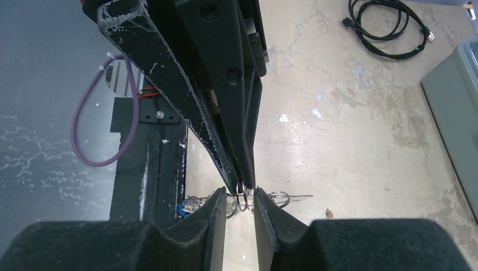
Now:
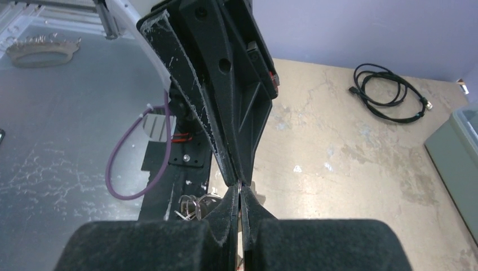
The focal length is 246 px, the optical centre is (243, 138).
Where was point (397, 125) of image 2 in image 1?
[393, 62]
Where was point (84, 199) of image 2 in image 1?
[51, 168]
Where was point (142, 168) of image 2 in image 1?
[112, 129]
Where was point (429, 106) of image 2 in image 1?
[430, 37]
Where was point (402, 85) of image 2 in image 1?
[403, 13]
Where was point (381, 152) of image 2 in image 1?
[374, 94]
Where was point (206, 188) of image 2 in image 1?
[184, 146]
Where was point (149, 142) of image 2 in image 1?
[115, 99]
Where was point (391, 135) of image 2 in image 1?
[386, 74]
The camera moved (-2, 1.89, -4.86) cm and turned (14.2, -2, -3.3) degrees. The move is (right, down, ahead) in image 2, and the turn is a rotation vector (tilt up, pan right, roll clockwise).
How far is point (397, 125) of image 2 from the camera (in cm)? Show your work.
Match in image 1: (393, 62)
Lens distortion: small
Corrected for the turn = (393, 62) rotated by (-14.2, 2, 3.3) degrees = (401, 133)
Disparity in y = 133 - 125 = 8 px, too small to triangulate
Depth by eye ≈ 61.0 cm
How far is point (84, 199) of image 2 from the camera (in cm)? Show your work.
Match in image 1: (51, 168)
Lens distortion: small
Corrected for the turn = (51, 168) rotated by (-14.2, 2, 3.3) degrees = (51, 220)
Disparity in x = 51 - 84 = -33 px
Pixels from centre = 51 - 243 = -192 px
Depth = (focal length * move right - pixels from centre * move ahead) / disparity = (246 * (-2) - (-192) * (-4.86)) / (-33) = (-492 - 933.12) / (-33) = -1425.12 / (-33) = 43.2 cm
